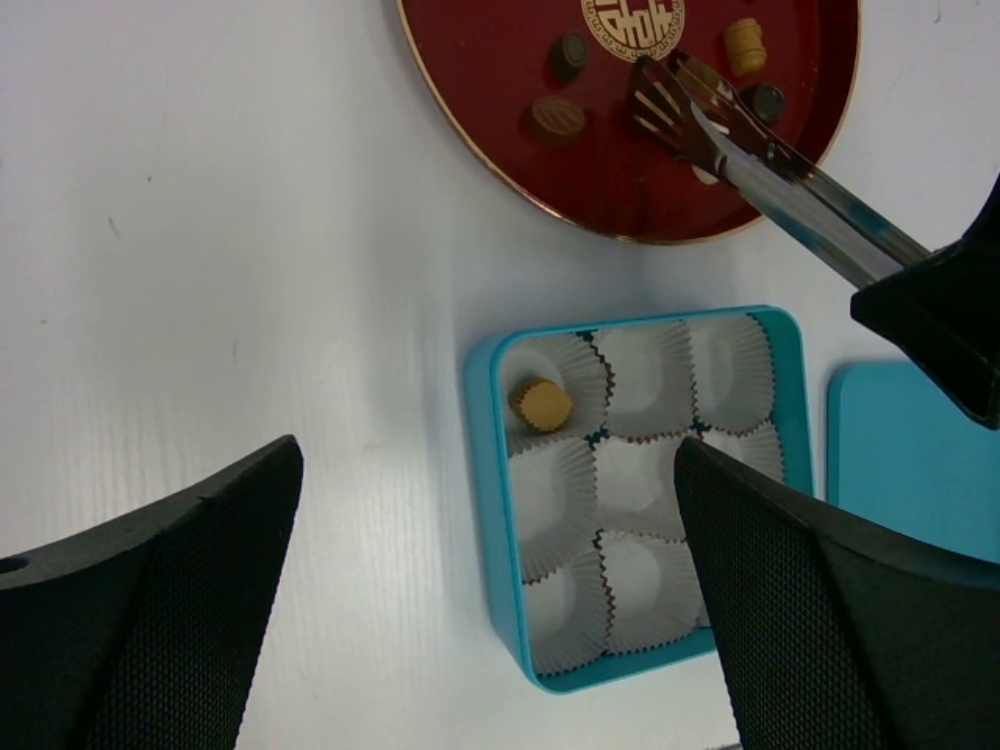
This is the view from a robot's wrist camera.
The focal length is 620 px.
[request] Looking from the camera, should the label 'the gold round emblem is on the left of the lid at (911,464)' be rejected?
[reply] no
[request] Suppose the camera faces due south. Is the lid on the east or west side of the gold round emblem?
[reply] west
